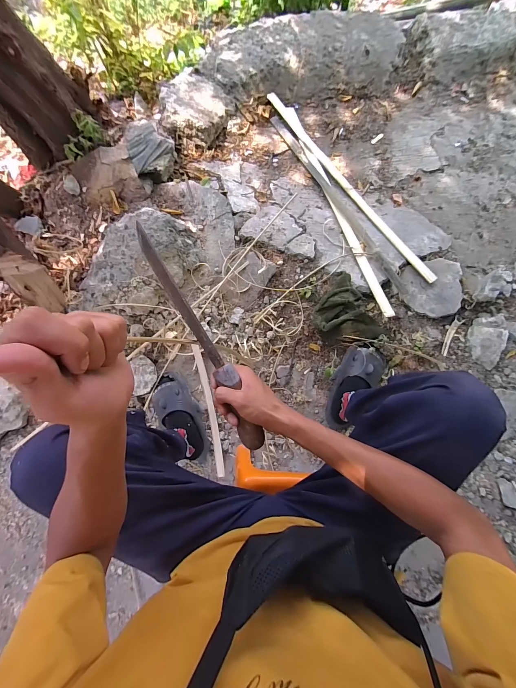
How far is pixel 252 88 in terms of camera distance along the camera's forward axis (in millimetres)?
1117

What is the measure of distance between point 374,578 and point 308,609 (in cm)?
9.9

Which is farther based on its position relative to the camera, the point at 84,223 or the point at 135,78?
the point at 135,78

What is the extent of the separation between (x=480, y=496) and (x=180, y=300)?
1.073m

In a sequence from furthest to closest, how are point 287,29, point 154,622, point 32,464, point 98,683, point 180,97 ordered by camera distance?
point 287,29 > point 180,97 > point 32,464 > point 154,622 > point 98,683

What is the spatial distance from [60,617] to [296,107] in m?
1.576

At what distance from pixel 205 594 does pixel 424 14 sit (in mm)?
2100

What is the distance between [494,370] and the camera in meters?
0.915

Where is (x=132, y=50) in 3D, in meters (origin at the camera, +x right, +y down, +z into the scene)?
(-0.559, -1.307, 1.238)

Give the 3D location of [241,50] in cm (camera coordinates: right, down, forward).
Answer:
(-6.5, -115.4, 109.3)

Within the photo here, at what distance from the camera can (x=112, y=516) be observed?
35.5 centimetres

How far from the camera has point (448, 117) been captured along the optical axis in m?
1.177

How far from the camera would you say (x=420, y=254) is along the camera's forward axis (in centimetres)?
99.6

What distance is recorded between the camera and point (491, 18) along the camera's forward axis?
117.5cm

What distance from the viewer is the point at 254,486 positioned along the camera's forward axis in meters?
0.685

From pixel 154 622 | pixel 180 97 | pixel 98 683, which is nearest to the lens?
pixel 98 683

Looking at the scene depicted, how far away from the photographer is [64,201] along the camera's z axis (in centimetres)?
88.2

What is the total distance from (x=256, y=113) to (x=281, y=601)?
1.505 metres

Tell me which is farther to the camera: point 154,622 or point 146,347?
point 146,347

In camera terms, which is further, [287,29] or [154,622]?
[287,29]

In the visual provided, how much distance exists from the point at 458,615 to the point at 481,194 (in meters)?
1.369

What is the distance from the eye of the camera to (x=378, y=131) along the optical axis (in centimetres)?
114.8

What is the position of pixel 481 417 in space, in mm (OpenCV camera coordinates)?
(297, 98, 369)
